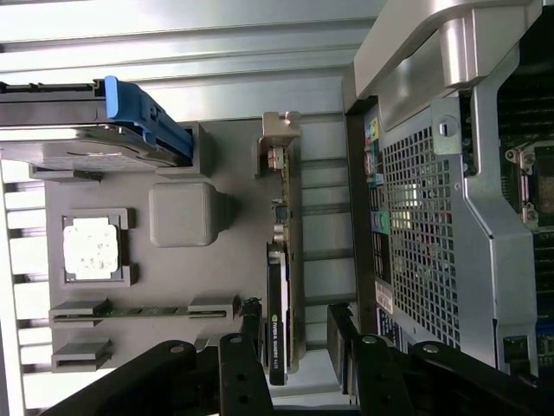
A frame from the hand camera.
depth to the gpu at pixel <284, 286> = 21.7 centimetres
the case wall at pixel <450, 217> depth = 15.7 centimetres
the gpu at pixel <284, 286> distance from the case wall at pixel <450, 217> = 10.6 centimetres
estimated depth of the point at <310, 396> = 30.2 centimetres
